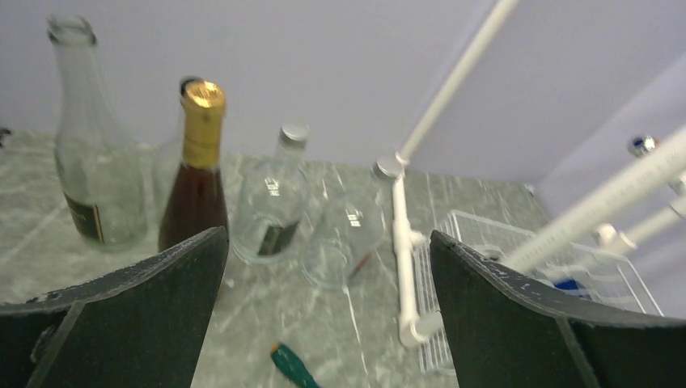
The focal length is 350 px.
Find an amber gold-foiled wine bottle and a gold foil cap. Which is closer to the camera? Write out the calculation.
Amber gold-foiled wine bottle: at (196, 202), depth ≈ 31.3 cm
Gold foil cap: at (203, 97), depth ≈ 24.6 cm
Depths: 24.6 < 31.3
Closer: gold foil cap
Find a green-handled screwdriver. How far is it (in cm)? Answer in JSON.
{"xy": [289, 364], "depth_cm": 43.4}
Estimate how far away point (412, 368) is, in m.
0.51
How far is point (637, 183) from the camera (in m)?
0.26
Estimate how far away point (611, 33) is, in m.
0.64
